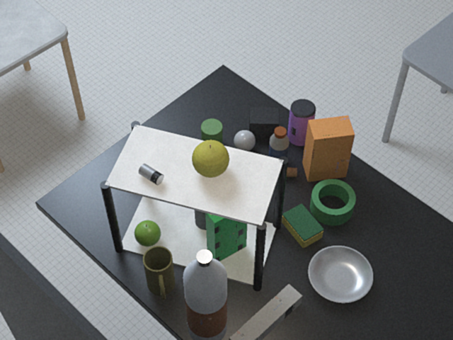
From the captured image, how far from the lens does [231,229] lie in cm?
165.5

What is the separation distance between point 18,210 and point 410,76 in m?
1.67

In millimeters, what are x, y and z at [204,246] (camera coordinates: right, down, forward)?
(-54, 183, 1761)

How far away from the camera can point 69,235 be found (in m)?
1.80

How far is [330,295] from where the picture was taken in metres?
1.68

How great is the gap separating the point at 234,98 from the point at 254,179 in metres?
0.55

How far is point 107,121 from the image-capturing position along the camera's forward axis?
2.91 metres

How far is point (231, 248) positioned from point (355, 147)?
1.24 m

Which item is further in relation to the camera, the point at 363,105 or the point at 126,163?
the point at 363,105

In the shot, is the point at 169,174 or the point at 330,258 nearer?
the point at 169,174

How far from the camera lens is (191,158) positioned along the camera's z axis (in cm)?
159.6

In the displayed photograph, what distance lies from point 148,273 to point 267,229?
0.33 meters

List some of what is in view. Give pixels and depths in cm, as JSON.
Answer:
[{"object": "mug", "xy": [160, 278], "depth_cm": 160.6}, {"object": "bowl", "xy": [340, 274], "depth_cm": 171.9}]

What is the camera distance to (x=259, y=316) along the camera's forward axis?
161.6 centimetres

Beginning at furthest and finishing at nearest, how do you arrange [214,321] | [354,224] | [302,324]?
[354,224] > [302,324] > [214,321]

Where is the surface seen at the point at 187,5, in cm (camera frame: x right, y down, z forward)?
(-17.6, -75.0, 333.0)

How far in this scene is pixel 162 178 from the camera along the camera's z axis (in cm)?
154.9

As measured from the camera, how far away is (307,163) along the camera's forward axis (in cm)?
186.1
